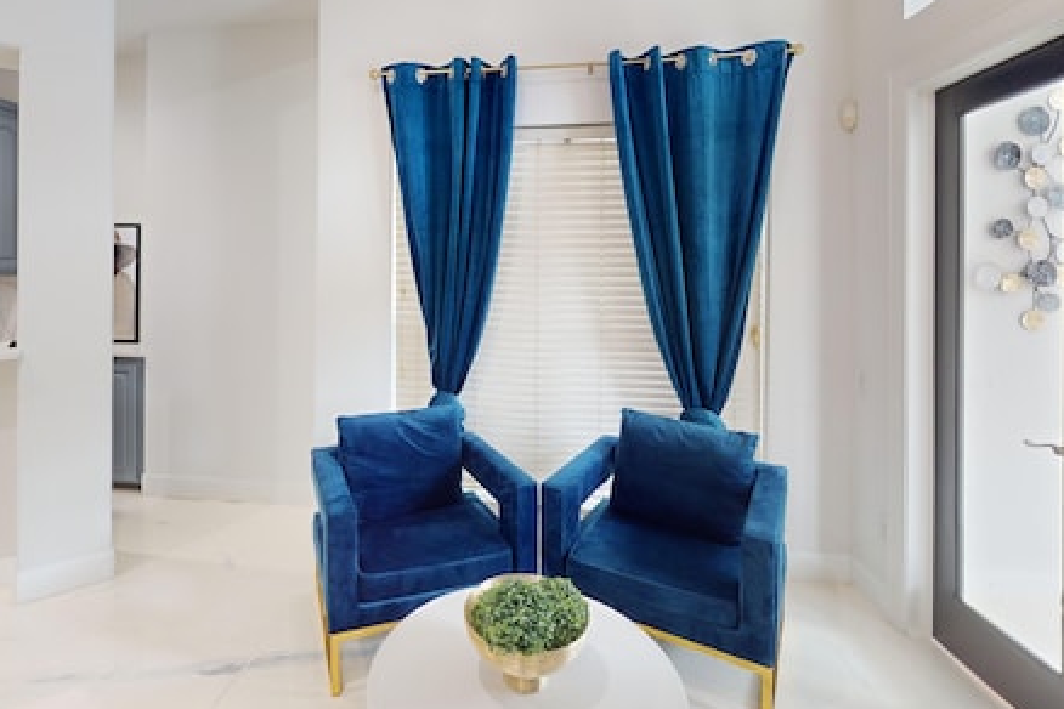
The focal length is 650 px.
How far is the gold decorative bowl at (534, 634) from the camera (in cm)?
138.2
